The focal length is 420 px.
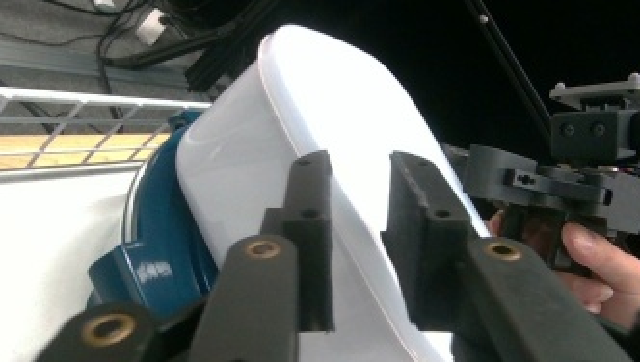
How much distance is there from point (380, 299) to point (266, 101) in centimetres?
6.9

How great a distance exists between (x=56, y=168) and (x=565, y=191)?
0.247 metres

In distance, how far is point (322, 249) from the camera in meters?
0.080

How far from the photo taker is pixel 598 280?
22.4cm

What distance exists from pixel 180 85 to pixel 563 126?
1.552m

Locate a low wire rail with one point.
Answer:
[41,112]

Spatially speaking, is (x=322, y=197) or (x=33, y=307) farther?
(x=33, y=307)

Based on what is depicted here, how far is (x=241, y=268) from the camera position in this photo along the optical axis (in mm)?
67

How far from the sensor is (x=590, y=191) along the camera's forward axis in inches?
7.79

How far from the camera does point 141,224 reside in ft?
0.464

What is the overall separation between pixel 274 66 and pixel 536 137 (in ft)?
3.849

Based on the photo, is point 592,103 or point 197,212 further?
point 592,103

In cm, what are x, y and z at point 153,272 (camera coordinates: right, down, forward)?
(-5.3, 2.9, 13.4)

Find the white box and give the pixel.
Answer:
(309,93)

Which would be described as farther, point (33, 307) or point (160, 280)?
point (33, 307)

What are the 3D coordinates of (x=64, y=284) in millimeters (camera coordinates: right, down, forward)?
(-110, 45, 181)

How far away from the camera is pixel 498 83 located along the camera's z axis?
115.9cm

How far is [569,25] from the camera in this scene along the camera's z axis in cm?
108.4

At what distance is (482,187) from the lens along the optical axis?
19.4 centimetres
